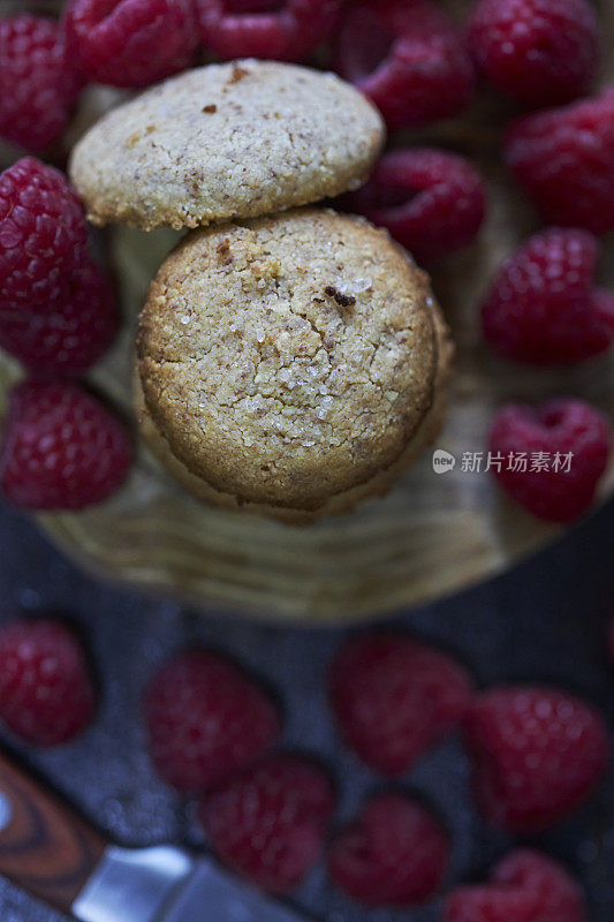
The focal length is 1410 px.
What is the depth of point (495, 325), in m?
0.227
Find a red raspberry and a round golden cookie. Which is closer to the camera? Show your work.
Red raspberry: at (533, 755), depth ≈ 24.1 cm
Round golden cookie: at (226, 145), depth ≈ 19.4 cm
Depths: 19.4 < 24.1
Answer: round golden cookie
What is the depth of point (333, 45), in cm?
22.6
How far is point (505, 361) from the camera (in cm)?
23.7
